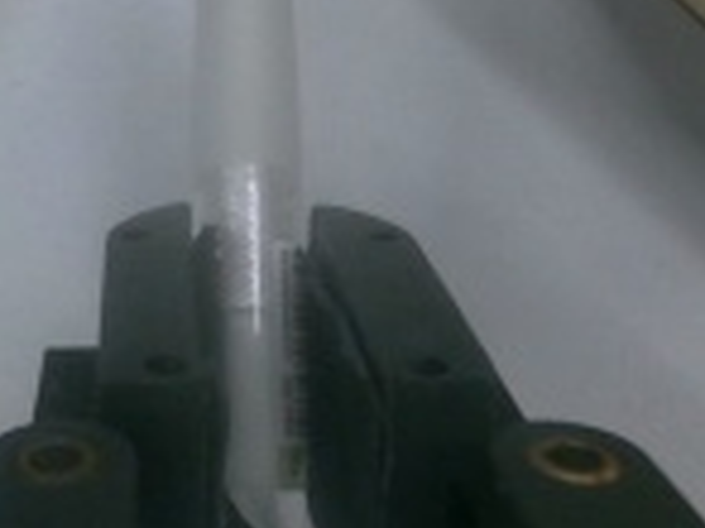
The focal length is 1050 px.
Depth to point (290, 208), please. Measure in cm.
9.4 centimeters

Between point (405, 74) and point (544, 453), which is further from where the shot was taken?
point (405, 74)

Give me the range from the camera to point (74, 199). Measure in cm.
14.9 centimeters

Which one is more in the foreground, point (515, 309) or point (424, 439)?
point (424, 439)

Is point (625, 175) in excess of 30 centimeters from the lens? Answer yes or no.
no

